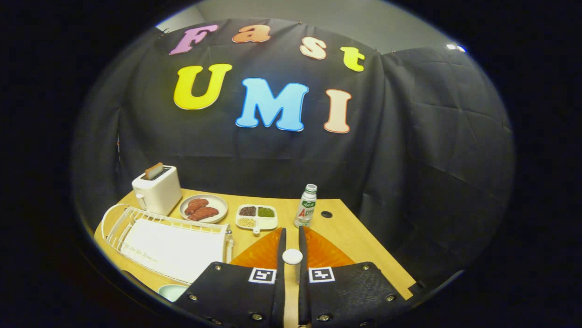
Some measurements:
Which of the two, the spoon near 291,257 or the wooden table near 357,237, is further from the camera?
Answer:
The wooden table.
What distance is the small bottle near 306,205 from the camera at, in cm?
Answer:
45.9 centimeters.
40 centimeters: is the surface at 307,184 farther than that from the camera? True or false?
Answer:
True.
So how far away from us is the surface at 340,182 in this picture, in cm?
Answer:
92.7 centimeters.
Could you estimate how far the surface at 331,99 is from the camera, in cm?
Answer:
78.5 centimeters.
Which of the surface at 312,137 or the surface at 282,212 is the shorter distance from the camera?
Answer:
The surface at 282,212.
what is distance between the wooden table near 357,237 and the spoon near 291,257
Report lengths in cm.
Answer:
49.1 centimeters.
